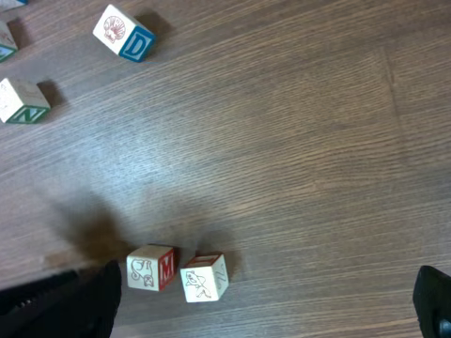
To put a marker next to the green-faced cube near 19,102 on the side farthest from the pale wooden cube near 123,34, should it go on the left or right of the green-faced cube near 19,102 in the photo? Left
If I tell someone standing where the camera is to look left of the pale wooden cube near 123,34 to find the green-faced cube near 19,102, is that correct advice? Yes
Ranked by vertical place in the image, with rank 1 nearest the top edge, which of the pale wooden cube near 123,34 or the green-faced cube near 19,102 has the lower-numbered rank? The pale wooden cube
